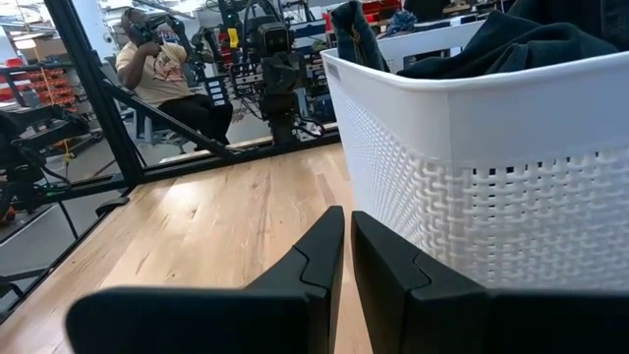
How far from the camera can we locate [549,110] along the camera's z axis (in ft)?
0.28

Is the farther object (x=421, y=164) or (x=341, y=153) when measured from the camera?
(x=341, y=153)

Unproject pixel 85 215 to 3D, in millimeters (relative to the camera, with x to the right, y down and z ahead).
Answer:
(-456, 76, 636)

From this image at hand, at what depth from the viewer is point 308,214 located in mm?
480

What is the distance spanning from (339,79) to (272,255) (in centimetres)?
24.6

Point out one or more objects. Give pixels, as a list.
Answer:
- seated person [161,80]

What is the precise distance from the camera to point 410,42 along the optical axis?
36.6cm

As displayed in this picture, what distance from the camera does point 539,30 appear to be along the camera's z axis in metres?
0.19

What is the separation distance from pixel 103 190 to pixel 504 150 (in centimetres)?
85.4

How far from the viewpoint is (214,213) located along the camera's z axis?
1.771ft

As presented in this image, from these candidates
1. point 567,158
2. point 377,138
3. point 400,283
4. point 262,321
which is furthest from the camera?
point 377,138

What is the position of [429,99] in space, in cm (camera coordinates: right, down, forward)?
(3.7, -2.5, 10.1)

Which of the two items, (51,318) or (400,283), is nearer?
(400,283)

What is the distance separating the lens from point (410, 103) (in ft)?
0.37

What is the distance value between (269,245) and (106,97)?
50.5 centimetres

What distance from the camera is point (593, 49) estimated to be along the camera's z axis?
0.17 metres

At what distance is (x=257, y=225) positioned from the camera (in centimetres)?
48.0

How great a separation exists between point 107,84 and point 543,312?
30.92 inches
